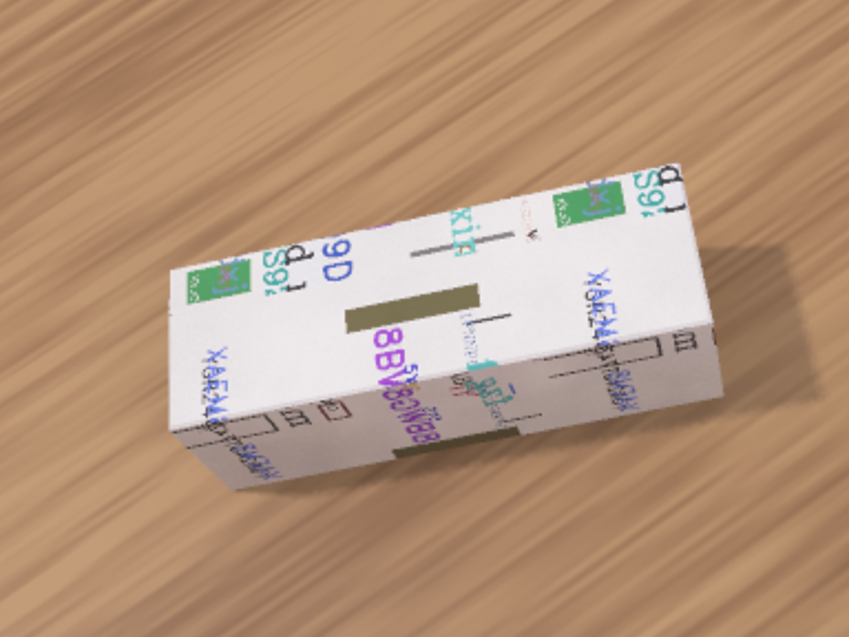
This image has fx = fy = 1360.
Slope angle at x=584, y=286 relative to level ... 0°
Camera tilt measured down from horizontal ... 58°
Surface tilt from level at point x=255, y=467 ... 90°
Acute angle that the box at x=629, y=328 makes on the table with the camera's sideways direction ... 5°
